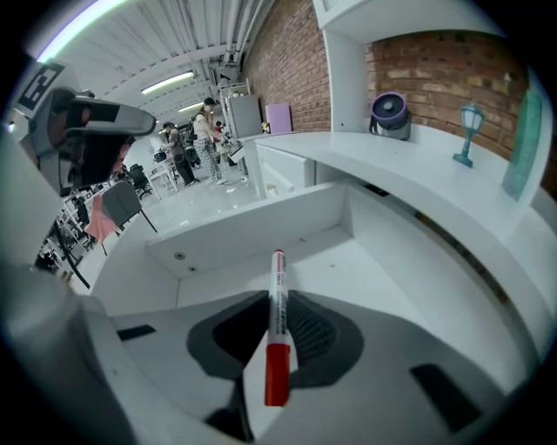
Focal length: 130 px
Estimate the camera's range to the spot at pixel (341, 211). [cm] The z-distance from the camera to the spot at pixel (341, 211) is 19.9 cm.
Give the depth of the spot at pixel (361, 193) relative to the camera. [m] The spot at pixel (361, 193) is at a depth of 0.151 m.
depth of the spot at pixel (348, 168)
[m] The spot at pixel (348, 168) is at a depth of 0.102 m.
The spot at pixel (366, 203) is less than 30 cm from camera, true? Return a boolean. true
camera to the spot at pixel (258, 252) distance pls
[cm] The depth of the spot at pixel (258, 252) is 18.9 cm.
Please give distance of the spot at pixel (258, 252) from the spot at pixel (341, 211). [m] distance from the spot at pixel (258, 252) to the spot at pixel (341, 211) is roughly 0.146 m
